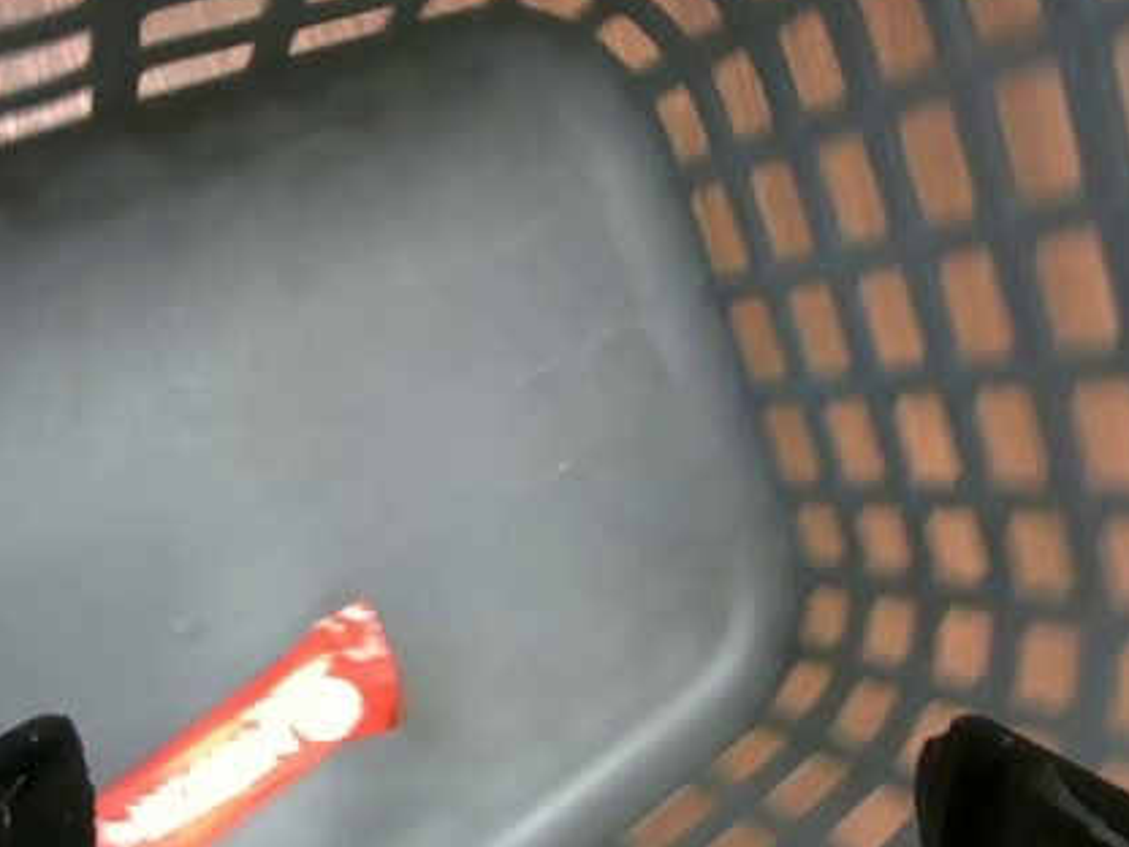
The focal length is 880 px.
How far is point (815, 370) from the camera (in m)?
0.26
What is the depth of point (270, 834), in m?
0.23
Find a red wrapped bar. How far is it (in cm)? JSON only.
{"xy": [234, 758], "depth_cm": 20.6}
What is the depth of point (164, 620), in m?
0.21
